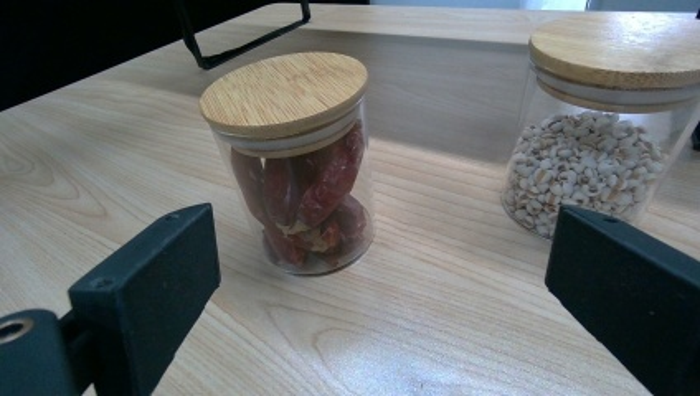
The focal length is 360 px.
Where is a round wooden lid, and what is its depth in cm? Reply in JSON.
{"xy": [288, 94], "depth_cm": 14.9}
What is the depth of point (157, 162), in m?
0.312
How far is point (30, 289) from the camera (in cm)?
21.3
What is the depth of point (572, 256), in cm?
8.2
